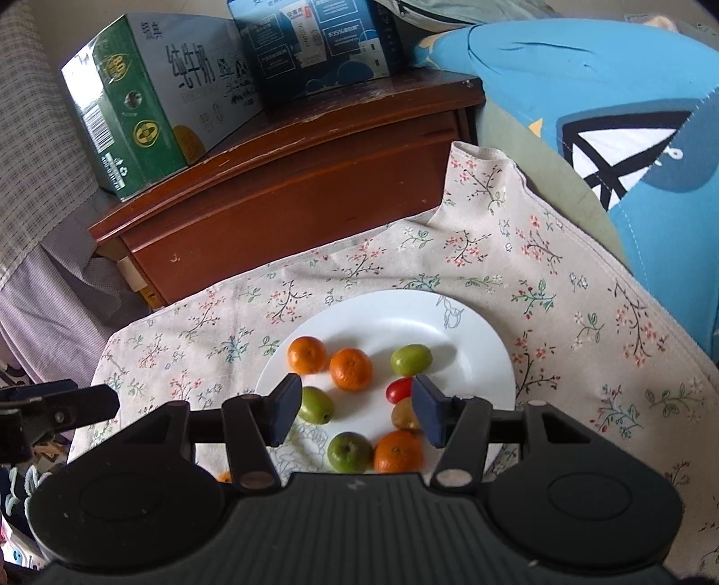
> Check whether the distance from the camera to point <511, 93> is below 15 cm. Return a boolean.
false
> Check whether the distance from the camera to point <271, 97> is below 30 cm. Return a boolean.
false
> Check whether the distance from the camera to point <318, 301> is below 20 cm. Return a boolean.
false
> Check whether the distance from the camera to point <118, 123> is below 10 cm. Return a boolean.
false
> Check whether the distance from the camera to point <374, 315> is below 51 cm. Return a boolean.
true
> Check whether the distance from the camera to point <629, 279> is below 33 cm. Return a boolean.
true
